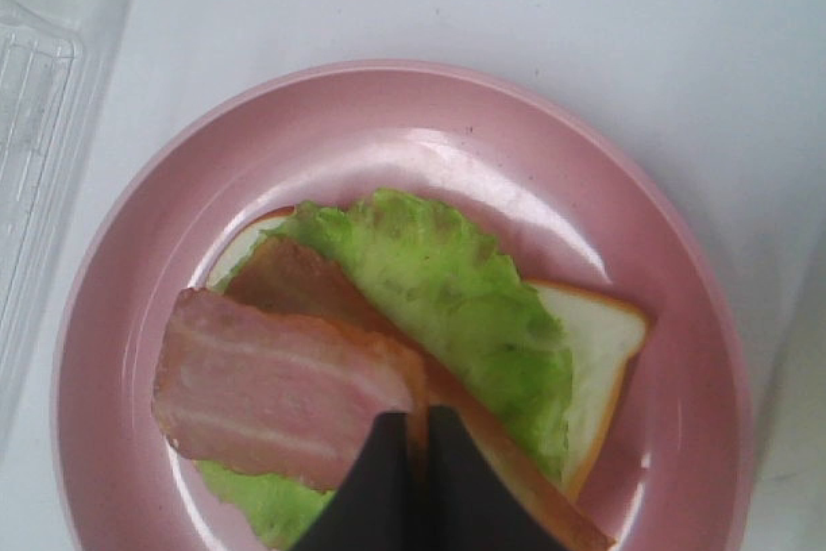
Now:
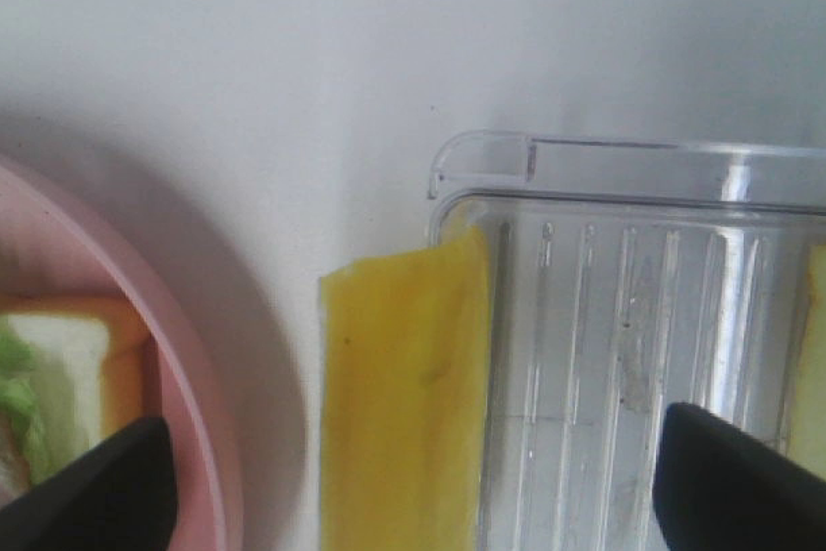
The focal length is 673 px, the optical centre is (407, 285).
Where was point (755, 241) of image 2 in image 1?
out of view
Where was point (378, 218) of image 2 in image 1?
out of view
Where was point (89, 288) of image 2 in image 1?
[600, 283]
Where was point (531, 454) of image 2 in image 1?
out of view
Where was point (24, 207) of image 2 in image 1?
[572, 192]
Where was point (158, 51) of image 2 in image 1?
[728, 84]
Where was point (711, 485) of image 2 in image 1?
on the gripper
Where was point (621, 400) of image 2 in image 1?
out of view
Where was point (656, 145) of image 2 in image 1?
out of view
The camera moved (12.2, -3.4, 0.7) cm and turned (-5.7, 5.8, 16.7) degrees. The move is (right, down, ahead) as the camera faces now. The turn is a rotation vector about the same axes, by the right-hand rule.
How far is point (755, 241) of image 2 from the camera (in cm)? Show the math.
Same point in image 1: out of view, so can't triangulate
Estimated depth ≈ 18.0 cm
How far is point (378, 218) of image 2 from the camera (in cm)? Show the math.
Same point in image 1: out of view, so can't triangulate
Estimated depth ≈ 19.2 cm
